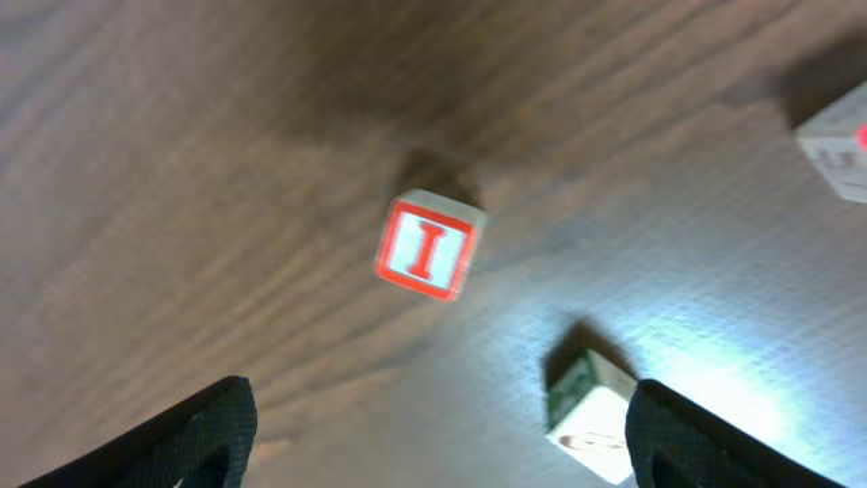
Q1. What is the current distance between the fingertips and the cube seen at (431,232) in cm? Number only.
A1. 6.6

